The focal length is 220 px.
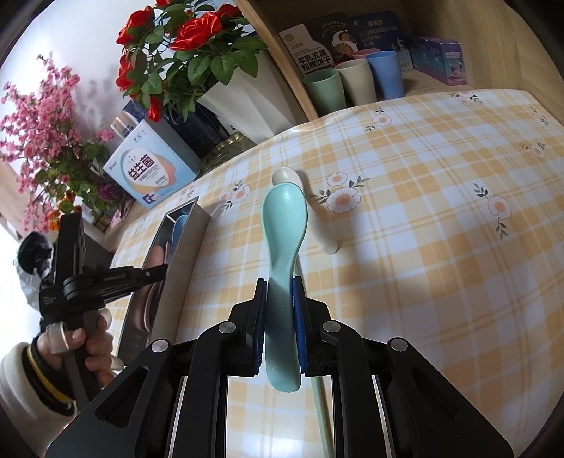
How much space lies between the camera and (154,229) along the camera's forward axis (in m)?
0.464

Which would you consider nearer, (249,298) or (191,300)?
(249,298)

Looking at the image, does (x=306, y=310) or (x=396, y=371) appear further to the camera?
(x=306, y=310)

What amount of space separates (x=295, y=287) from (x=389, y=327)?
9.1 cm

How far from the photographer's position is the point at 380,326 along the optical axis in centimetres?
14.2

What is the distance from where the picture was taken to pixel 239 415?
14.3 centimetres

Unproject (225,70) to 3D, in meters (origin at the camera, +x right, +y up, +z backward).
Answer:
(-0.073, 0.226, -0.234)

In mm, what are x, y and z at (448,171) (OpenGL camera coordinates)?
(189, 69, -180)

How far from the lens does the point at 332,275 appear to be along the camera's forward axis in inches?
7.44

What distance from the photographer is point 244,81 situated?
0.966 ft

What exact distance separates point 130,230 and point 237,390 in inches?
24.97

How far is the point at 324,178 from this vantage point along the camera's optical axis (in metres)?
0.271

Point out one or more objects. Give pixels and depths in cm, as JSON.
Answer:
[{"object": "teal spoon", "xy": [284, 226], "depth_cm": 15.1}]

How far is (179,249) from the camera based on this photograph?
0.274 metres

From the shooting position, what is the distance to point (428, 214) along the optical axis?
0.560 ft

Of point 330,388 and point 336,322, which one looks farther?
point 330,388

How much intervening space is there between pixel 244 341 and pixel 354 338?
0.136 feet

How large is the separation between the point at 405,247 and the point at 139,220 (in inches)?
27.33
